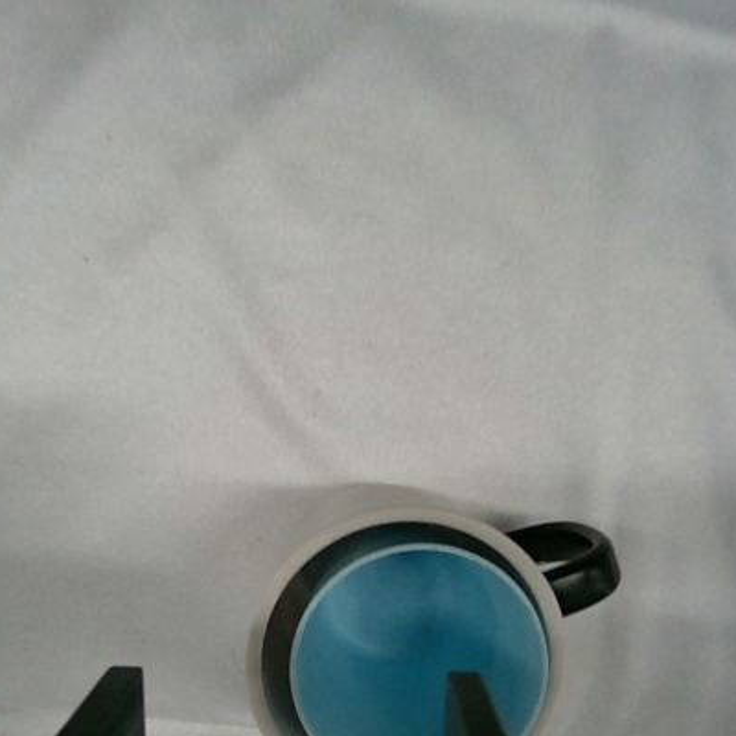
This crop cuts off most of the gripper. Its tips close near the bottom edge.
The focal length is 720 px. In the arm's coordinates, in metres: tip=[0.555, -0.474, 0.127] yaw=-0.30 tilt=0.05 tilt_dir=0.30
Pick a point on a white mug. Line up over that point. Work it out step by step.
White mug: at (275, 672)
Going straight down, the gripper lands at: (296, 659)
Offset right in the image: about -0.006 m
Offset up in the image: about -0.006 m
Image right, in the arm's axes = (cos(yaw), sin(yaw)) = (cos(-0.30), sin(-0.30)) = (0.955, -0.296)
Image up, in the arm's axes = (-sin(yaw), cos(yaw)) = (0.296, 0.955)
Move = offset right * image right + offset up * image up = -0.006 * (0.955, -0.296) + (-0.006) * (0.296, 0.955) = (-0.008, -0.004) m
Goal = tip + move = (0.555, -0.474) + (-0.008, -0.004) = (0.547, -0.478) m
Distance to move = sqrt((-0.008)^2 + (-0.004)^2) = 0.009 m
Lined up to begin with (within 0.02 m)? 0.009 < 0.02, so yes
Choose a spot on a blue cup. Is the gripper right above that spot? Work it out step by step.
Blue cup: at (407, 663)
Going straight down, the gripper lands at: (296, 659)
Offset right in the image: about 0.037 m
Offset up in the image: about -0.019 m
Image right, in the arm's axes = (cos(yaw), sin(yaw)) = (cos(-0.30), sin(-0.30)) = (0.955, -0.296)
Image up, in the arm's axes = (-sin(yaw), cos(yaw)) = (0.296, 0.955)
Move = offset right * image right + offset up * image up = 0.037 * (0.955, -0.296) + (-0.019) * (0.296, 0.955) = (0.030, -0.029) m
Goal = tip + move = (0.555, -0.474) + (0.030, -0.029) = (0.585, -0.503) m
Distance to move = sqrt(0.030^2 + (-0.029)^2) = 0.042 m
Lined up (within 0.02 m)? 0.042 >= 0.02, so no
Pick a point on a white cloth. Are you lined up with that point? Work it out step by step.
White cloth: at (297, 276)
Going straight down, the gripper lands at: (296, 659)
Offset right in the image: about 0.001 m
Offset up in the image: about 0.122 m
Image right, in the arm's axes = (cos(yaw), sin(yaw)) = (cos(-0.30), sin(-0.30)) = (0.955, -0.296)
Image up, in the arm's axes = (-sin(yaw), cos(yaw)) = (0.296, 0.955)
Move = offset right * image right + offset up * image up = 0.001 * (0.955, -0.296) + 0.122 * (0.296, 0.955) = (0.037, 0.116) m
Goal = tip + move = (0.555, -0.474) + (0.037, 0.116) = (0.592, -0.358) m
Distance to move = sqrt(0.037^2 + 0.116^2) = 0.122 m
Lined up (within 0.02 m)? 0.122 >= 0.02, so no
